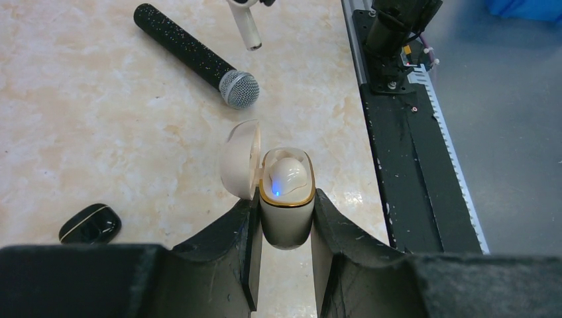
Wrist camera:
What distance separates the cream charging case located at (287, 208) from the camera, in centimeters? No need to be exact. The cream charging case located at (287, 208) has a depth from the camera of 10 cm.
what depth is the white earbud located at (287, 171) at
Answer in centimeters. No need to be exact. The white earbud located at (287, 171) lies at roughly 11 cm from the camera.
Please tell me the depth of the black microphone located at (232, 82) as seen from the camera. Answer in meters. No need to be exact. The black microphone located at (232, 82) appears at a camera distance of 0.37 m.
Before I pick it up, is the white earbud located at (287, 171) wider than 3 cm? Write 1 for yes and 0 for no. 0
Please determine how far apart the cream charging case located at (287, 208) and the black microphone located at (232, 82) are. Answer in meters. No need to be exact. As the crow flies, the cream charging case located at (287, 208) to the black microphone located at (232, 82) is 0.30 m.
